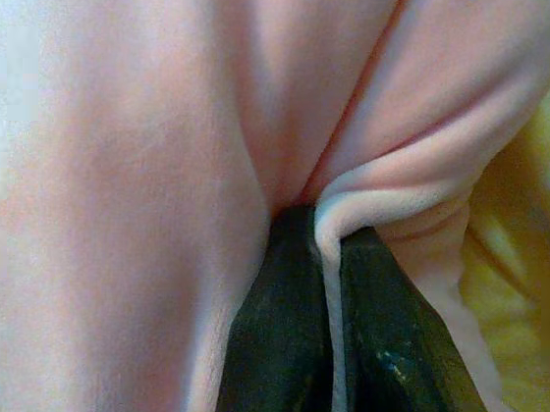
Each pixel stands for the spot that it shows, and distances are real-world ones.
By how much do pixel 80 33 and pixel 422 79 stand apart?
5.9 cm

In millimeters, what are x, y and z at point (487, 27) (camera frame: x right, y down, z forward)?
(39, -33, 70)

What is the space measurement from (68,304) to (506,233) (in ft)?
0.472

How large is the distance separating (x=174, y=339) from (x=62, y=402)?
0.020 meters

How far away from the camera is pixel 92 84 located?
0.200 feet

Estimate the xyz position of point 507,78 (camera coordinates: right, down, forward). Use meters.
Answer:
(0.046, -0.025, 0.076)

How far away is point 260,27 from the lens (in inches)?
2.48

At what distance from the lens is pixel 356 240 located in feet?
0.256

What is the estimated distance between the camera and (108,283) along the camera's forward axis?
0.063 meters

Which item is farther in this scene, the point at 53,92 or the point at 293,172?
the point at 293,172

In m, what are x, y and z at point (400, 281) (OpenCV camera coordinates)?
(0.022, 0.013, 0.069)

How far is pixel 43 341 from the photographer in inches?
2.60

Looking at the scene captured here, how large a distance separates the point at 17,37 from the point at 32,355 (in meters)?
0.051

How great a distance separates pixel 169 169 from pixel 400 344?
45 mm

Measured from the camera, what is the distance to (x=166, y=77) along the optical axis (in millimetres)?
61

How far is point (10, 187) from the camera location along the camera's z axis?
62 mm

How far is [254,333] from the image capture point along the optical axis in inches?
2.47

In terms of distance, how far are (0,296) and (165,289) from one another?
0.027 meters

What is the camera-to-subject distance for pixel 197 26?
0.061m
